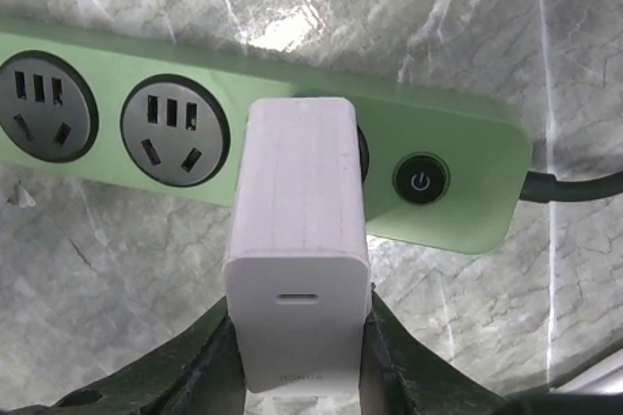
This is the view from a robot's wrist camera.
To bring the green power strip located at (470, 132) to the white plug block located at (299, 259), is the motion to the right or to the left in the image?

left

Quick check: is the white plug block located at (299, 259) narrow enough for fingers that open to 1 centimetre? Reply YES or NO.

NO

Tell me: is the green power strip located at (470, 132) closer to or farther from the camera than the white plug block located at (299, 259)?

farther

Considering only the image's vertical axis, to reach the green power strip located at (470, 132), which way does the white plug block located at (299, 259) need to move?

up

